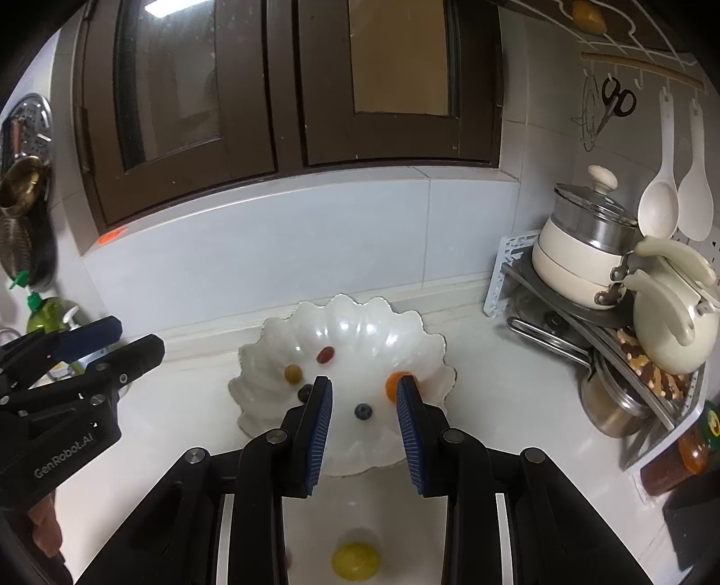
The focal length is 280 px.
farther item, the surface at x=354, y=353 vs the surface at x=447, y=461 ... the surface at x=354, y=353
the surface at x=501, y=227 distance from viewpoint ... 17.4 inches
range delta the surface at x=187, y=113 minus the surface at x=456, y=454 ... 8.0 inches
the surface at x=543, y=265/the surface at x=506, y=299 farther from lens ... the surface at x=506, y=299
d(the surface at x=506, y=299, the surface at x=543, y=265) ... 5.4 inches
